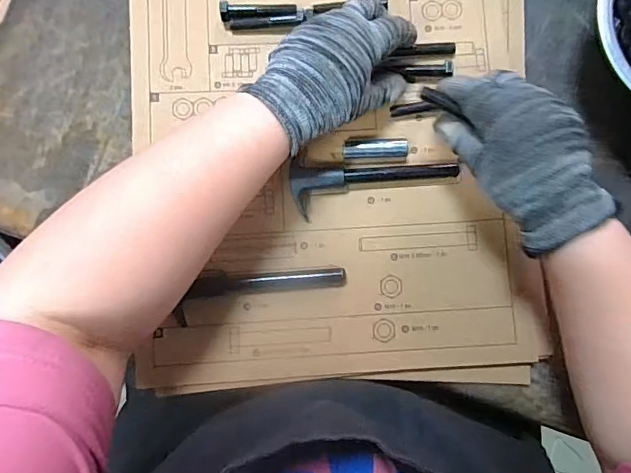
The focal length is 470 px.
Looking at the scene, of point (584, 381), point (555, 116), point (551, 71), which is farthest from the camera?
point (551, 71)

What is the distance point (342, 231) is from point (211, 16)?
20.6 centimetres

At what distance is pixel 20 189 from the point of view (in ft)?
1.347

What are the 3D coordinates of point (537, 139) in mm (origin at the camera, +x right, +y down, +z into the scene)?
(127, -56, 259)

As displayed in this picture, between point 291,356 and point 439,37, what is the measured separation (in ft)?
0.926

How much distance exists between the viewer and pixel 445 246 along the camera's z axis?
14.12 inches

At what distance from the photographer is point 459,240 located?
0.358 m

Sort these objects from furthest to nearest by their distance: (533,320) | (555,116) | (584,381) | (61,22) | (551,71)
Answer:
(61,22)
(551,71)
(533,320)
(584,381)
(555,116)

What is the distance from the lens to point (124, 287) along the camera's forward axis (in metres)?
0.250

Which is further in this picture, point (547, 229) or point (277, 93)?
point (277, 93)

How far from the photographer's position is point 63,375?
0.223 metres

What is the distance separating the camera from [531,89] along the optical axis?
0.271m

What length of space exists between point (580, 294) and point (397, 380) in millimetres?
148

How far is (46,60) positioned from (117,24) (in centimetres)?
6.7

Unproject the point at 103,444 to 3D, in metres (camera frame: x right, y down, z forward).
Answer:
(-0.099, 0.099, 0.232)

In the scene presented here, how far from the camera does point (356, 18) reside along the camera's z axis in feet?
1.010

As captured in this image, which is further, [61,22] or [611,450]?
[61,22]

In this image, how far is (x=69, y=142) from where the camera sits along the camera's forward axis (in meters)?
0.408

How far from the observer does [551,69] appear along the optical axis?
1.240ft

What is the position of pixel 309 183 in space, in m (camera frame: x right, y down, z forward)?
(-0.004, -0.040, 0.358)

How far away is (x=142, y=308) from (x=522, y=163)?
22.9 cm

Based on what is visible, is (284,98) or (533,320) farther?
(533,320)

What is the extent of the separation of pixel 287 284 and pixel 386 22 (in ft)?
0.662
